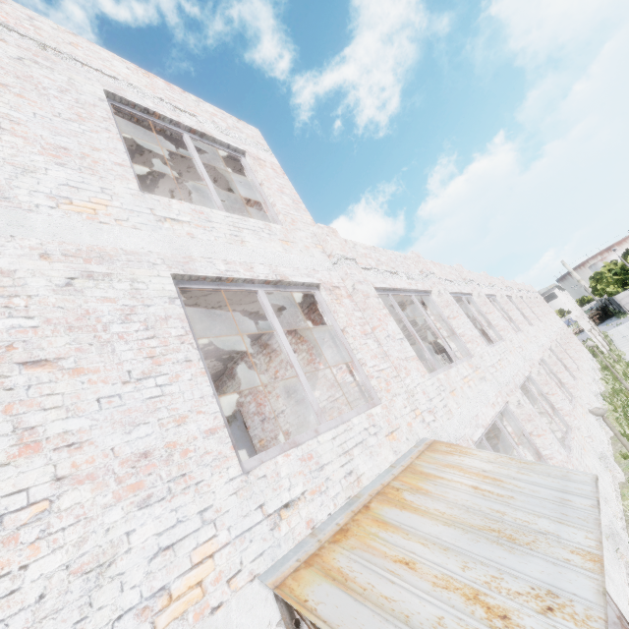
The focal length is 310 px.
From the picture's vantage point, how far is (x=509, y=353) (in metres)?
10.9

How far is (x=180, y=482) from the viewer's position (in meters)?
2.37

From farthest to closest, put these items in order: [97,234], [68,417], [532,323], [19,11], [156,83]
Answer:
[532,323] → [156,83] → [19,11] → [97,234] → [68,417]

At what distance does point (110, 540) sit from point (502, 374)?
8.88 meters

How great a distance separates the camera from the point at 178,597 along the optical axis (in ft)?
6.55

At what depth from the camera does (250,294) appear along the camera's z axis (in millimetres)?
5266

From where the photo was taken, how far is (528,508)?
2.94 meters

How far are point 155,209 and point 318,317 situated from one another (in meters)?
3.24

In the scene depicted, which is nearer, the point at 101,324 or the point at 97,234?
the point at 101,324

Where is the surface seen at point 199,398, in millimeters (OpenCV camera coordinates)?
(-1043, 759, 2840)

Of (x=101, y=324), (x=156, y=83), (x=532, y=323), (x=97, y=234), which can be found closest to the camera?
(x=101, y=324)

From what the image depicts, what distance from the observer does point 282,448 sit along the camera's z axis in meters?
3.22

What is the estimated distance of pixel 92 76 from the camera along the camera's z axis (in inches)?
184

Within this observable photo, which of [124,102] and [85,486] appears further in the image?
[124,102]

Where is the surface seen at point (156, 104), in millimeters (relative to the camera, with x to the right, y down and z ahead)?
(-2702, -3594, 5387)

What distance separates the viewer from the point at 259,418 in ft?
23.8

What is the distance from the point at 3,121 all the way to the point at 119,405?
10.7 feet

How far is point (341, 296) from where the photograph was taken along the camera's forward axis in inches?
221

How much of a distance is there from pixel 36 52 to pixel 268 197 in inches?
143

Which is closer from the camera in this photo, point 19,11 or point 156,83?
point 19,11

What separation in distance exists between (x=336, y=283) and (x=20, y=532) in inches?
191

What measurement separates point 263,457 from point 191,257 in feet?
7.93

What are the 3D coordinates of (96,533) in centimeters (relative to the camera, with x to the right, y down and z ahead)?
(-134, 134, 193)
